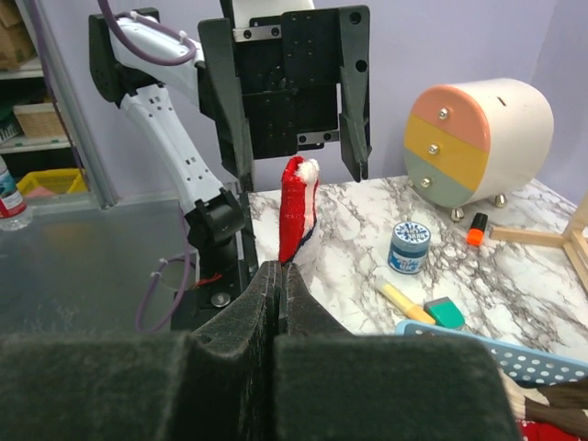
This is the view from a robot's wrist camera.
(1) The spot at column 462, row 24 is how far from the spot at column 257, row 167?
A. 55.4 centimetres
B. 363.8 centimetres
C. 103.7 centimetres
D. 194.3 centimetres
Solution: A. 55.4 centimetres
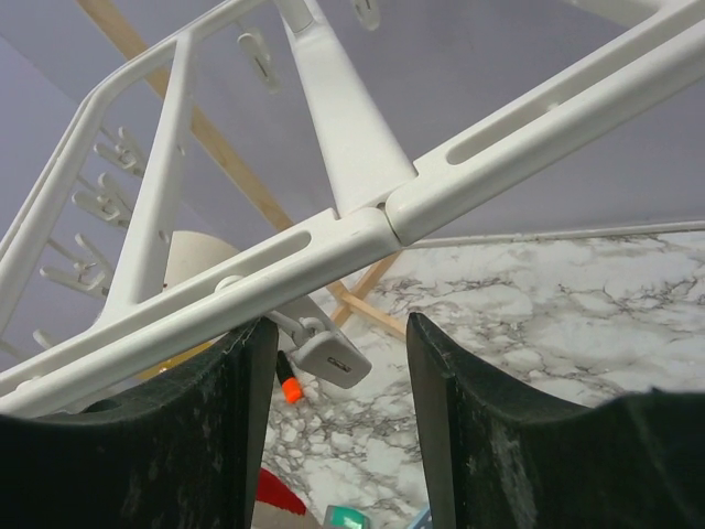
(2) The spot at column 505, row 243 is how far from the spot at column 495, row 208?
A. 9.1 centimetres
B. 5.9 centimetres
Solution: B. 5.9 centimetres
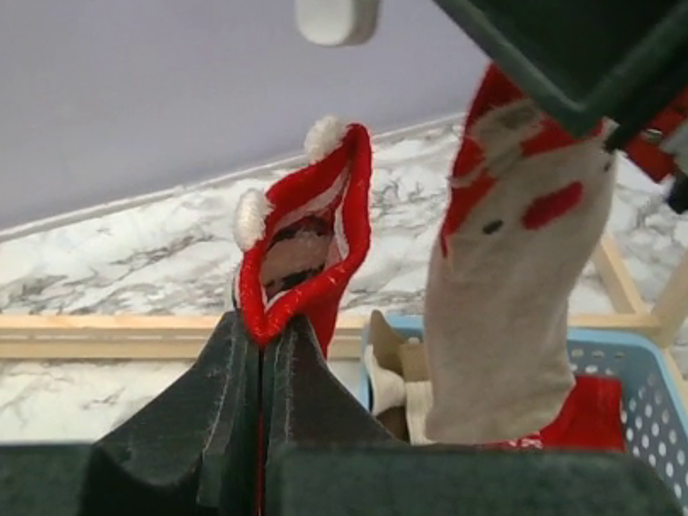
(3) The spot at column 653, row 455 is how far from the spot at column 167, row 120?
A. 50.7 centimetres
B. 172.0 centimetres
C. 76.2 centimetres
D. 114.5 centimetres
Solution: A. 50.7 centimetres
